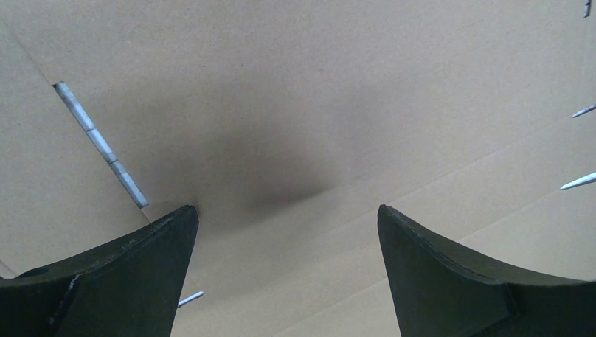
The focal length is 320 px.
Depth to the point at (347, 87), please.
approx. 15.2 cm
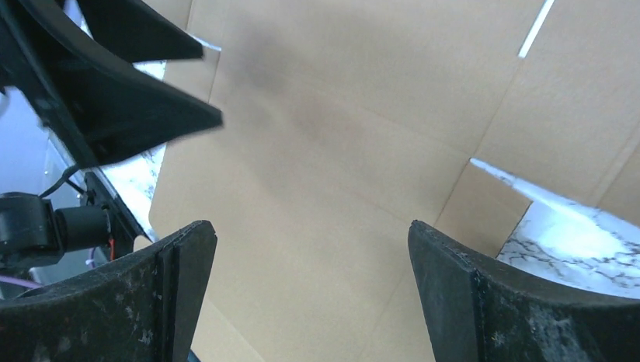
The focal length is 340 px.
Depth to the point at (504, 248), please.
approx. 19.5 cm
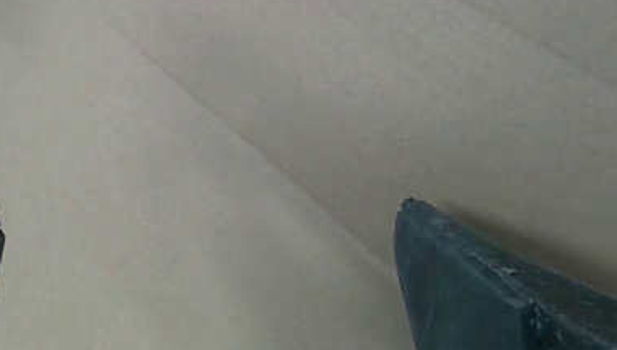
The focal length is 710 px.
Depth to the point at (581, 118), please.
approx. 14.1 cm
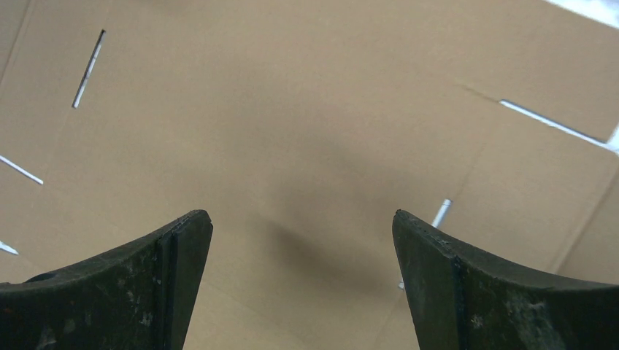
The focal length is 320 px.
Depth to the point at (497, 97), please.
approx. 17.6 cm
